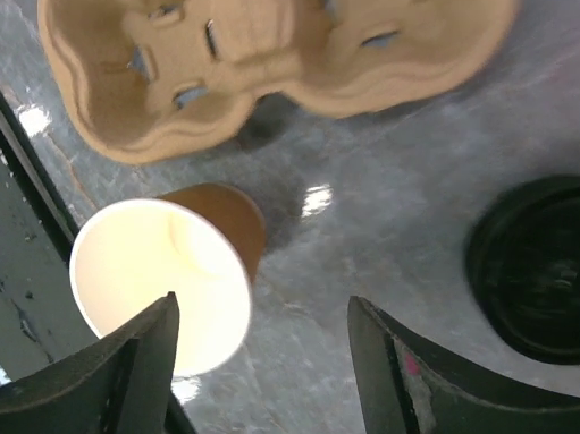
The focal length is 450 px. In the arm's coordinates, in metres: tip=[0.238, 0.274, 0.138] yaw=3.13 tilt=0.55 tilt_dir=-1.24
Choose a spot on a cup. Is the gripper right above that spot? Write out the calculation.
Cup: at (191, 243)
Spot straight below the gripper: (307, 210)
Error right in the picture: about -0.074 m
Error up in the picture: about -0.025 m
Picture right, in the arm's axes = (cos(yaw), sin(yaw)) = (cos(3.13), sin(3.13)) = (-1.000, 0.012)
Picture up, in the arm's axes = (-sin(yaw), cos(yaw)) = (-0.012, -1.000)
Move = error right * picture right + error up * picture up = -0.074 * (-1.000, 0.012) + (-0.025) * (-0.012, -1.000) = (0.074, 0.024) m
New position = tip + move = (0.238, 0.274) + (0.074, 0.024) = (0.312, 0.298) m
Distance to move = sqrt(0.074^2 + 0.024^2) = 0.078 m
Lined up (within 0.02 m)? 0.078 >= 0.02, so no
